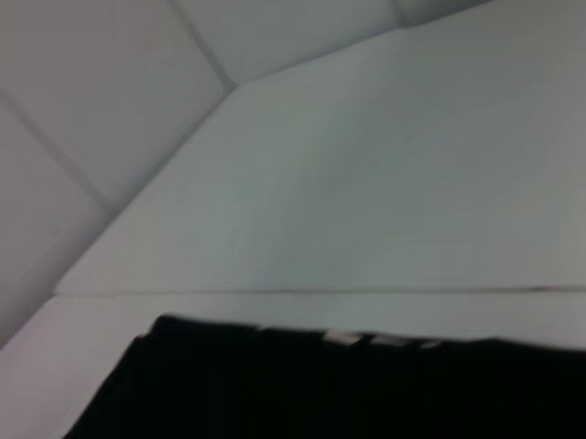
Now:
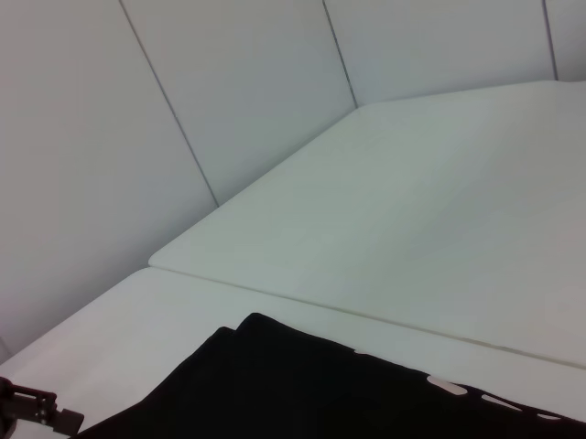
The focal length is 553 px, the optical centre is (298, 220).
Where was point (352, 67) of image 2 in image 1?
[220, 48]
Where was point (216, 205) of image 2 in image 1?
[112, 216]
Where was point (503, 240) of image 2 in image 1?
[376, 190]
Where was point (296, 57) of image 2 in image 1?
[159, 49]
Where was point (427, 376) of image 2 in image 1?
[323, 334]
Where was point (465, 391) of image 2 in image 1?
[357, 340]
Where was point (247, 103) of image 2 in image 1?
[119, 106]
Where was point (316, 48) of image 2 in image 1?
[178, 36]
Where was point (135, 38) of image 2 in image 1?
out of view
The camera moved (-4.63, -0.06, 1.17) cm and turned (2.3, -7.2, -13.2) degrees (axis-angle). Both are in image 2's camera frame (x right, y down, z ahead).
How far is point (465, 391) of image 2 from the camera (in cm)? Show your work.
Same point in image 1: (357, 340)
Lens distortion: small
Without the rotation = (357, 340) rotated by (-2.3, 7.2, 13.2) degrees = (396, 385)
Shift in x = 396 - 465 = -69 px
Pixels from centre = 396 - 298 = 98 px
Depth = (focal length * move right - pixels from centre * move ahead) / shift = (553 * (-4.63) - 98 * 1.17) / (-69) = (-2560.39 - 114.66) / (-69) = -2675.05 / (-69) = 38.8 cm
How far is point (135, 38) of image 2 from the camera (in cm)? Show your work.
Same point in image 1: out of view, so can't triangulate
Depth by eye: about 84.3 cm
